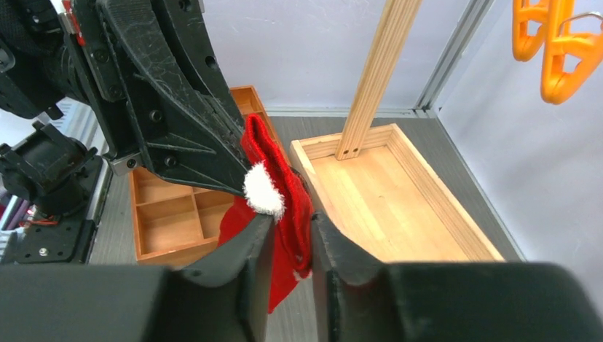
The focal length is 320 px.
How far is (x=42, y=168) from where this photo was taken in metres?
0.388

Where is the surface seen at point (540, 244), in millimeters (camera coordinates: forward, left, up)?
(551, -419, -129)

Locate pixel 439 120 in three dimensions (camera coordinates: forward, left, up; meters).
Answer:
(0.794, -0.345, 0.125)

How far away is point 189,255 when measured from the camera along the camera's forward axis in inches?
17.71

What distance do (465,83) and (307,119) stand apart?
366 millimetres

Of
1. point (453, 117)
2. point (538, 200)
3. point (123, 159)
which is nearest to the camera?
point (123, 159)

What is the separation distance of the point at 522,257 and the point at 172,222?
0.616 m

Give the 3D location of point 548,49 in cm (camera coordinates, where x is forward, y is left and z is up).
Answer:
(13.6, -10.5, 5.2)

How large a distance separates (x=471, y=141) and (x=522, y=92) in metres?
0.147

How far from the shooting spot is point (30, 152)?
38.2cm

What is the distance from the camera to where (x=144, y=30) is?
0.153 m

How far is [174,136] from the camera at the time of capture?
0.186 meters

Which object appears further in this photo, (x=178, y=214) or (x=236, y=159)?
(x=178, y=214)

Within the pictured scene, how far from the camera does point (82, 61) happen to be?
0.519 ft

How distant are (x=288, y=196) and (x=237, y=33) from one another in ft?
1.940

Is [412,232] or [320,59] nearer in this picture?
[412,232]

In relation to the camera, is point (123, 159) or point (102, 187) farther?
point (102, 187)

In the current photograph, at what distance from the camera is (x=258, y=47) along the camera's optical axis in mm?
668

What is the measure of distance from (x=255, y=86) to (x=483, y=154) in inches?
20.63

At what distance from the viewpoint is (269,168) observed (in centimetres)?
14.9

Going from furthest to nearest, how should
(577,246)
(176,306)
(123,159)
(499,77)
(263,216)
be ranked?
(499,77), (577,246), (123,159), (263,216), (176,306)

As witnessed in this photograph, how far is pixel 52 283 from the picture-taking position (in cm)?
3.3
